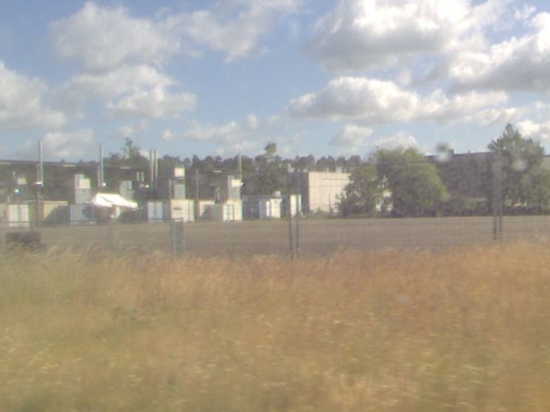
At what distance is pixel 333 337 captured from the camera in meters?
5.02

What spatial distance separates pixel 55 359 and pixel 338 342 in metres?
2.65

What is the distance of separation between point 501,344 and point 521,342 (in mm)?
114

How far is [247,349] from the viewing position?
20.7 feet

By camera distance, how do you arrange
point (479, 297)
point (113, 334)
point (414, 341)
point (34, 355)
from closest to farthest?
point (414, 341) → point (479, 297) → point (34, 355) → point (113, 334)

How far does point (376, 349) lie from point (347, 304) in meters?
1.56

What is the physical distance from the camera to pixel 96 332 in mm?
7371

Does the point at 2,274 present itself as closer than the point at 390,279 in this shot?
No

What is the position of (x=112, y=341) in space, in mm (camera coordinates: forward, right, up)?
(7271, -1427, -1176)

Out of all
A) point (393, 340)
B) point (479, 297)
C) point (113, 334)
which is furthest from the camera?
point (113, 334)

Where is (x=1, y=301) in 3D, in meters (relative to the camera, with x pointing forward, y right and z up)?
(9.99, -3.26, -1.11)

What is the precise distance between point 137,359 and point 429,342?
2692 mm

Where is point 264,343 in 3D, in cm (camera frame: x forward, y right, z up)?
(587, -6, -99)

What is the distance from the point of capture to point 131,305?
8478 millimetres

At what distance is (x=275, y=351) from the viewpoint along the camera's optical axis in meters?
5.98

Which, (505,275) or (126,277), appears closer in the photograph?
(505,275)

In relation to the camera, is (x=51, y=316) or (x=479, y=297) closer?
(x=479, y=297)

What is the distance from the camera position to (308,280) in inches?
358

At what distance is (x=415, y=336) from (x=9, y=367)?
10.3ft

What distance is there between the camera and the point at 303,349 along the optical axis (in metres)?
5.61

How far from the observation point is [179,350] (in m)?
5.62

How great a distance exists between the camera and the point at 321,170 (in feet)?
41.3

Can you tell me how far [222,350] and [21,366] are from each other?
150 cm
